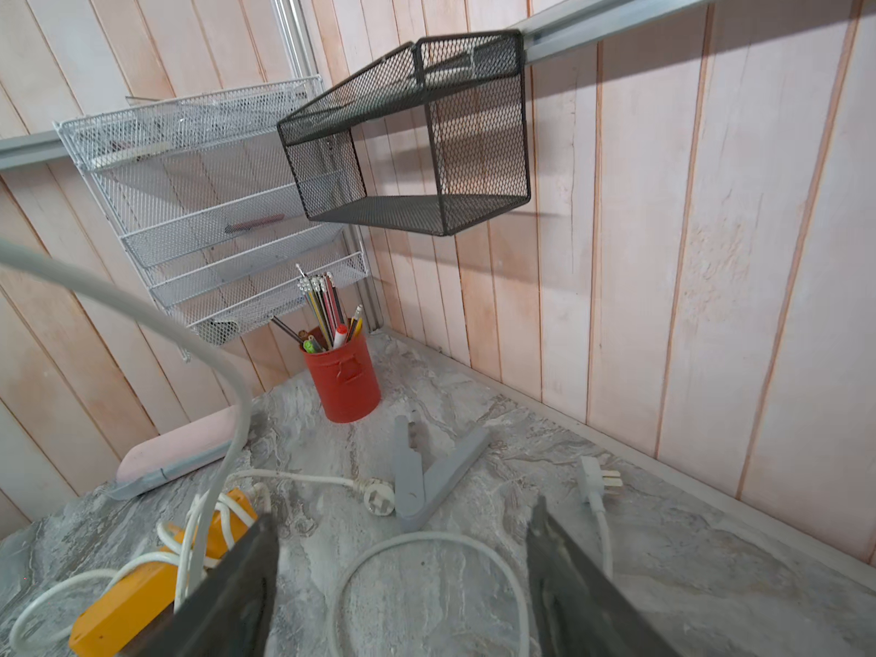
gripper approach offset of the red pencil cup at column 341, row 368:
14 in.
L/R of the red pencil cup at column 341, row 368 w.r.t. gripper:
Left.
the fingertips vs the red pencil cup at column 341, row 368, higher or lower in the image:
Lower.
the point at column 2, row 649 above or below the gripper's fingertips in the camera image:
Below.
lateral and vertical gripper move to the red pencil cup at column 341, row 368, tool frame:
Left 4 in, then down 7 in.
